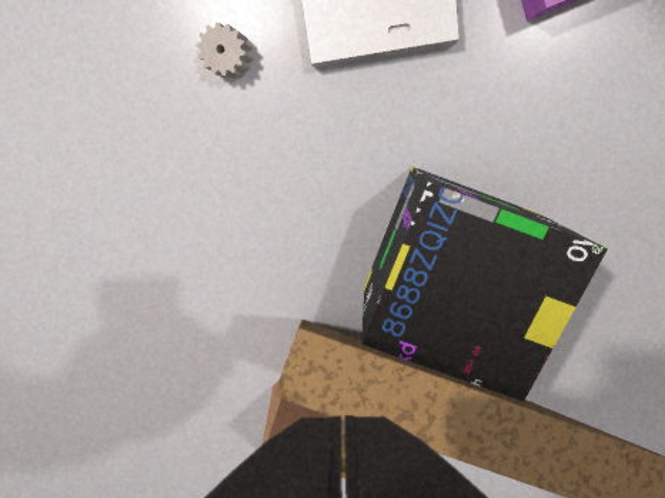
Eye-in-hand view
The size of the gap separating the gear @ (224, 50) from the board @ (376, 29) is 41 mm.
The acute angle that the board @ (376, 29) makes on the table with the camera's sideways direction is 9°.
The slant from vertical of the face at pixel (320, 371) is 66°.
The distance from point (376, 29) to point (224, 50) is 100 mm.
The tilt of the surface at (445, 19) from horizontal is 0°.
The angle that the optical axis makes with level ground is 74°.
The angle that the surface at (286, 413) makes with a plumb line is 0°.
